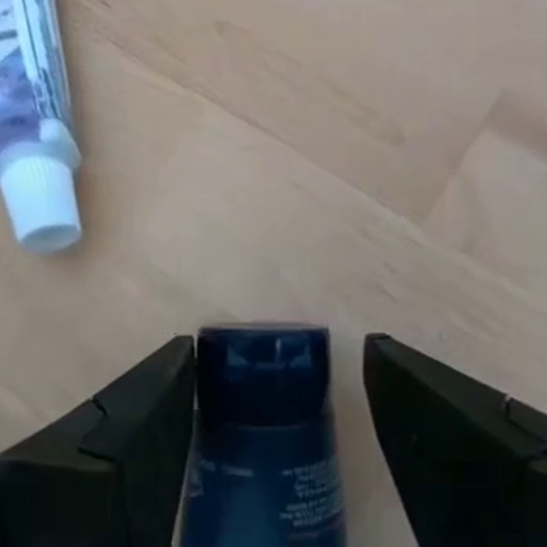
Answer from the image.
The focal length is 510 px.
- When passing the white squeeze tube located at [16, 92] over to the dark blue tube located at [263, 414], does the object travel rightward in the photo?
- yes
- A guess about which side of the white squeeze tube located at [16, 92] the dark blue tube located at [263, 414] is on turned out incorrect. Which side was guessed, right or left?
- left
